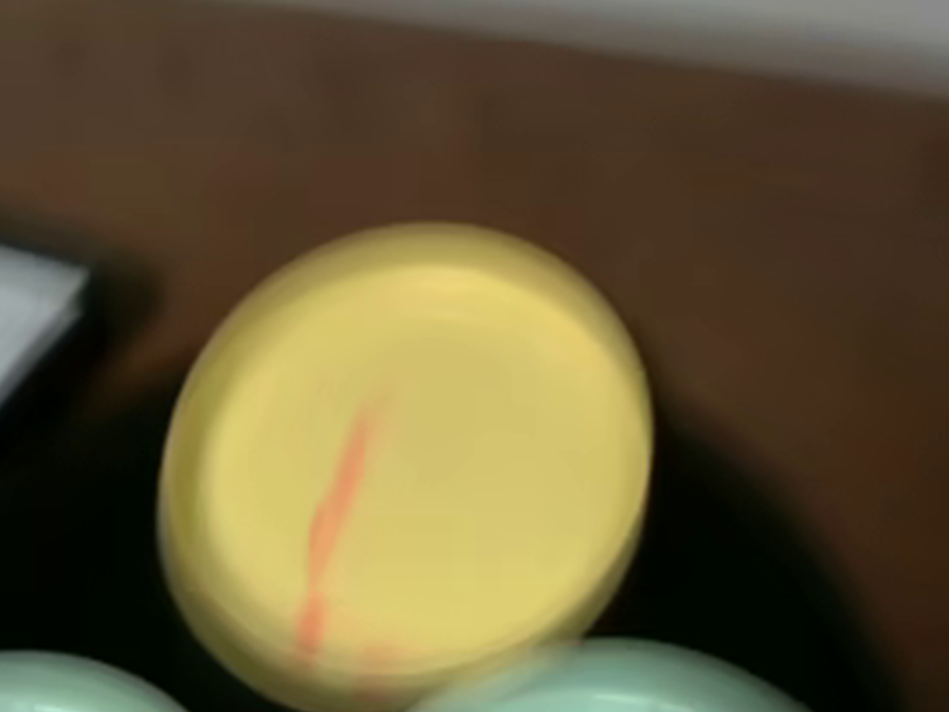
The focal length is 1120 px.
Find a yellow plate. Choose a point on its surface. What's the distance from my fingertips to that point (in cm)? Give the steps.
Where the fingertips would meet: pixel (462, 625), depth ≈ 9.5 cm
Yellow plate: pixel (410, 431), depth ≈ 44.0 cm
Ahead = object depth - fingertip depth = 44.0 - 9.5 = 34.5 cm
Right of the fingertips ≈ -2.1 cm
Down from the fingertips ≈ 5.0 cm
Distance = √(ahead² + right² + down²) = √(34.5² + (-2.1)² + 5.0²) = 34.9 cm
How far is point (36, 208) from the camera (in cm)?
57.8
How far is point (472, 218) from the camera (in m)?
0.547
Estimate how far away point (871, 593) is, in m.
0.393
